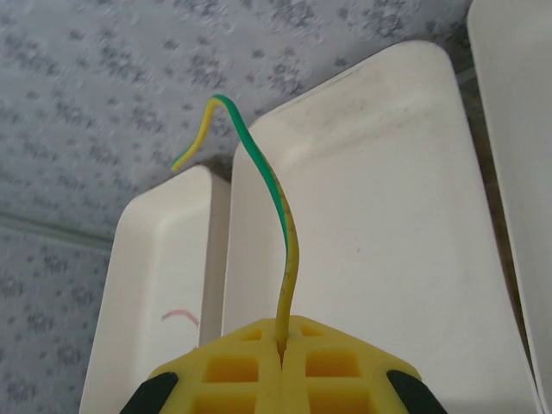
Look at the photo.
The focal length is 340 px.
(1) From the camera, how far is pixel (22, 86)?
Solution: Approx. 0.369 m.
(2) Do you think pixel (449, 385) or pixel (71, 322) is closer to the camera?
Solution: Pixel (449, 385).
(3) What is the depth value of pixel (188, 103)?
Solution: Approx. 0.402 m.
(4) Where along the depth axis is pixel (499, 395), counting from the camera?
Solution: Approx. 0.242 m.
